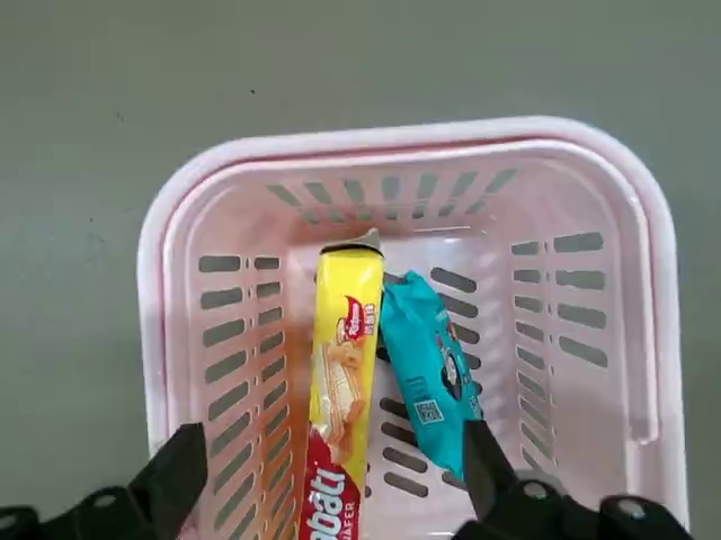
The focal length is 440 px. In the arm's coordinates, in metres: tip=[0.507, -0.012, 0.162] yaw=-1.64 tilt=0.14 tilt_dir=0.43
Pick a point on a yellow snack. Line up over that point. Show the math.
Yellow snack: pixel (339, 388)
Where the gripper would land: (353, 382)
Offset right in the picture ≈ -0.007 m
Offset up in the picture ≈ -0.003 m
Picture right, in the arm's axes = (cos(yaw), sin(yaw)) = (cos(-1.64), sin(-1.64)) = (-0.069, -0.998)
Picture up, in the arm's axes = (-sin(yaw), cos(yaw)) = (0.998, -0.069)
Move = offset right × picture right + offset up × picture up = -0.007 × (-0.069, -0.998) + (-0.003) × (0.998, -0.069) = (-0.003, 0.007) m
New position = tip + move = (0.507, -0.012) + (-0.003, 0.007) = (0.504, -0.005) m
Distance to move = √((-0.003)² + 0.007²) = 0.008 m
Lined up before moving (within 0.02 m)? 0.008 < 0.02, so yes
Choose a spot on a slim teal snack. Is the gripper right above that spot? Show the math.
Slim teal snack: pixel (435, 376)
Where the gripper would land: (353, 382)
Offset right in the picture ≈ 0.045 m
Offset up in the picture ≈ -0.008 m
Picture right, in the arm's axes = (cos(yaw), sin(yaw)) = (cos(-1.64), sin(-1.64)) = (-0.069, -0.998)
Picture up, in the arm's axes = (-sin(yaw), cos(yaw)) = (0.998, -0.069)
Move = offset right × picture right + offset up × picture up = 0.045 × (-0.069, -0.998) + (-0.008) × (0.998, -0.069) = (-0.011, -0.044) m
New position = tip + move = (0.507, -0.012) + (-0.011, -0.044) = (0.496, -0.056) m
Distance to move = √((-0.011)² + (-0.044)²) = 0.045 m
Lined up (within 0.02 m)? 0.045 ≥ 0.02, so no
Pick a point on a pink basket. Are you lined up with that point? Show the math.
Pink basket: pixel (398, 135)
Where the gripper would land: (353, 382)
Offset right in the picture ≈ 0.023 m
Offset up in the picture ≈ 0.104 m
Picture right, in the arm's axes = (cos(yaw), sin(yaw)) = (cos(-1.64), sin(-1.64)) = (-0.069, -0.998)
Picture up, in the arm's axes = (-sin(yaw), cos(yaw)) = (0.998, -0.069)
Move = offset right × picture right + offset up × picture up = 0.023 × (-0.069, -0.998) + 0.104 × (0.998, -0.069) = (0.102, -0.030) m
New position = tip + move = (0.507, -0.012) + (0.102, -0.030) = (0.609, -0.042) m
Distance to move = √(0.102² + (-0.030)²) = 0.106 m
Lined up (within 0.02 m)? 0.106 ≥ 0.02, so no
